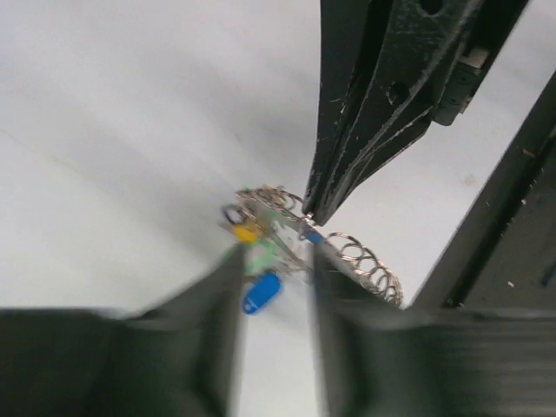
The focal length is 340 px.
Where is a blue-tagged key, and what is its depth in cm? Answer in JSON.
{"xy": [267, 287], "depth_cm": 32.7}
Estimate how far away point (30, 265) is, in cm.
34.3
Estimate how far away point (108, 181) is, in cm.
36.5
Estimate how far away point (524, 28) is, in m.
0.425
